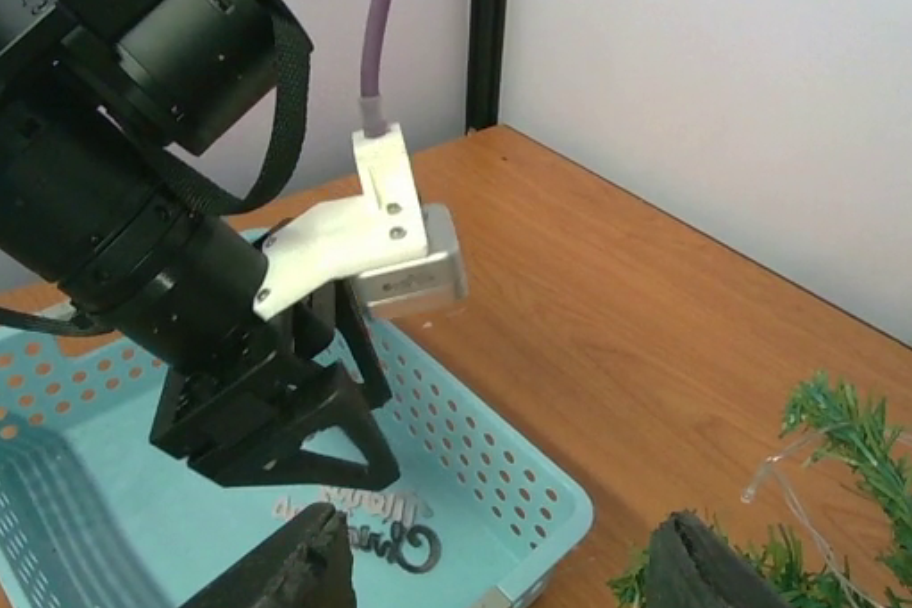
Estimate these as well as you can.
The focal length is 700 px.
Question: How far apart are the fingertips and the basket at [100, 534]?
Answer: 37.3 cm.

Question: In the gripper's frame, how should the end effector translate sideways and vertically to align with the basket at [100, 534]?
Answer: 22.4 cm left / 21.8 cm down.

